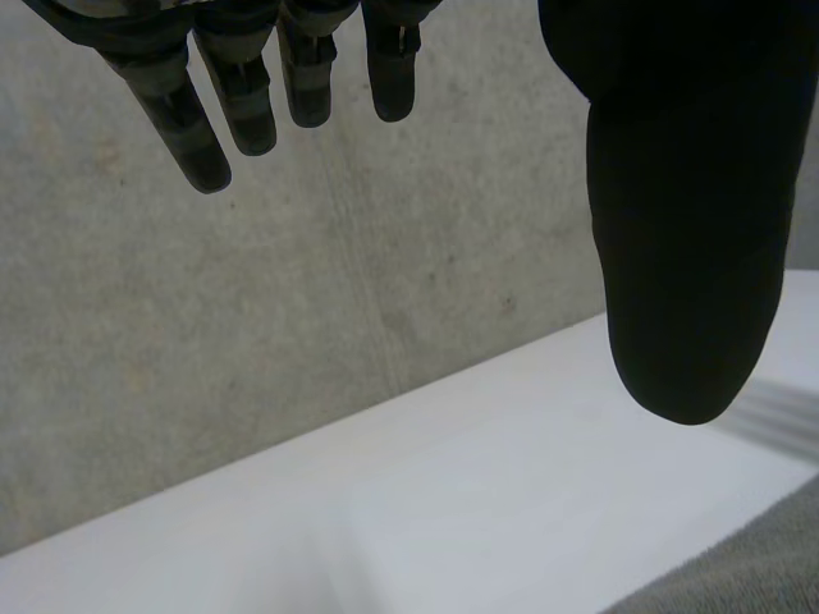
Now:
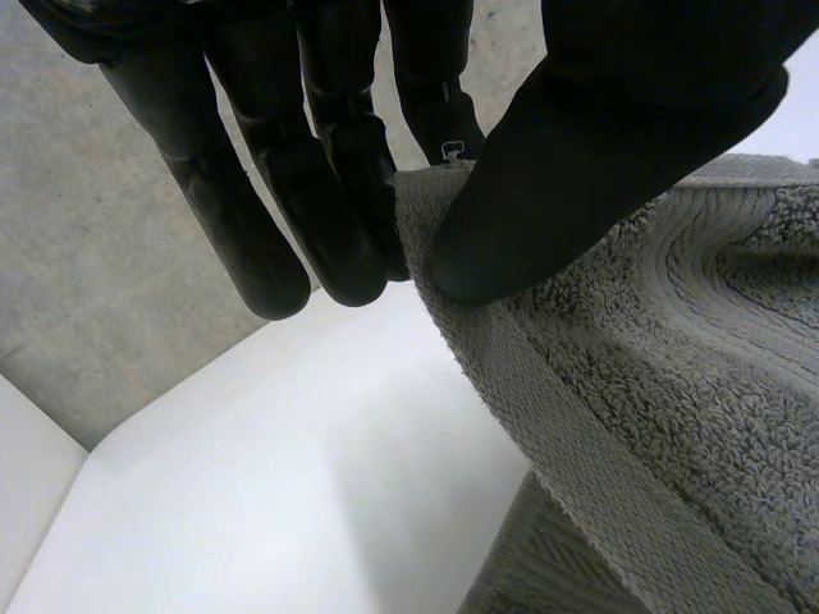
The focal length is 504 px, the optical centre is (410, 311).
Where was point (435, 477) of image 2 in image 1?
out of view
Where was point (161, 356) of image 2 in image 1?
[65, 496]
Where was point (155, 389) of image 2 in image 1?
[45, 530]
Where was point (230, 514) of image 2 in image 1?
out of view
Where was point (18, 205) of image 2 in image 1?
out of view
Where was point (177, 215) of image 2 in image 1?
[129, 368]
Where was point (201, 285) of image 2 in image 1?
[130, 435]
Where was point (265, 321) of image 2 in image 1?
[181, 481]
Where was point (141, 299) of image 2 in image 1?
[65, 438]
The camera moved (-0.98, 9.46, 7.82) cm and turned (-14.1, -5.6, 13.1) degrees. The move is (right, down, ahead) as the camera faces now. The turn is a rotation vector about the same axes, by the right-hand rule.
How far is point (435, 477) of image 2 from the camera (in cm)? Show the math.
In image 1: out of view, so can't triangulate
Depth by eye ≈ 24.6 cm
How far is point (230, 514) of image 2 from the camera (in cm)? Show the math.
In image 1: out of view, so can't triangulate
Depth by eye ≈ 31.2 cm
